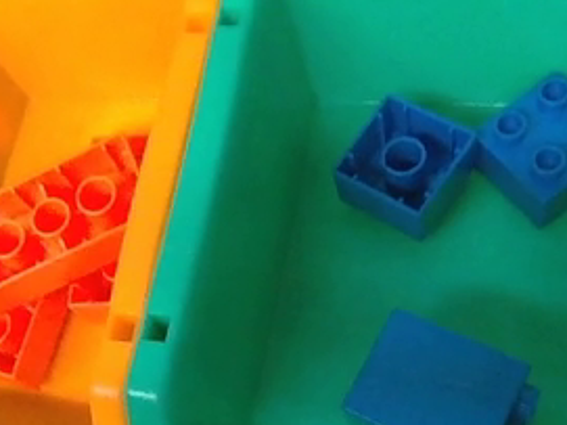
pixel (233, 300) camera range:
22.4 cm
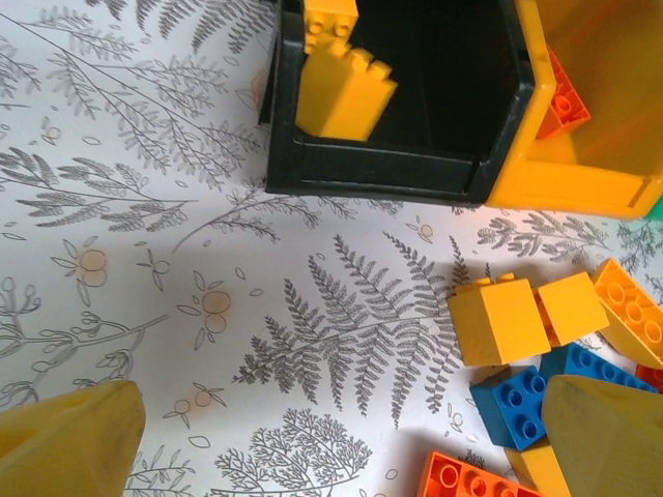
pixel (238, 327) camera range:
19.2 cm
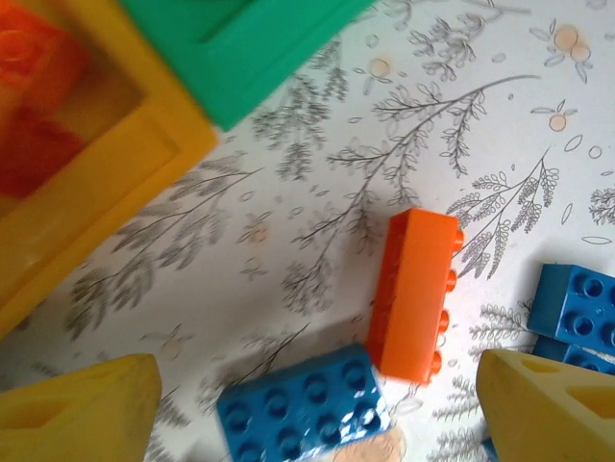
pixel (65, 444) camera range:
6.1 cm
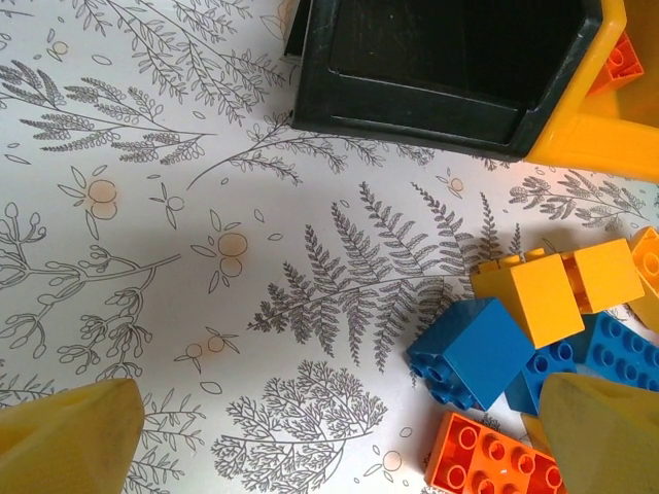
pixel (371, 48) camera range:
21.9 cm
